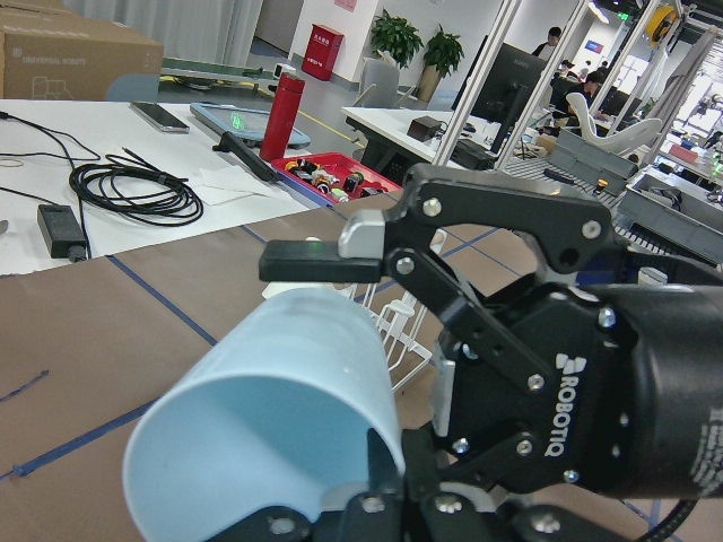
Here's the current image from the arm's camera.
Q: how far away is the surface at <164, 157> from the camera in this shot
a) 115.9 cm b) 196.2 cm c) 68.5 cm
A: a
Q: how far apart the surface at <515, 271> and the surface at <192, 117>
a) 58.4 cm b) 94.5 cm
A: b
Q: Next, the distance between the surface at <168, 166> and the surface at <280, 93>.
a) 34.2 cm b) 10.9 cm c) 6.2 cm d) 19.4 cm
A: a
Q: How far is the surface at <515, 271> from me, looking through this camera?
a) 233.9 cm b) 113.5 cm
A: b
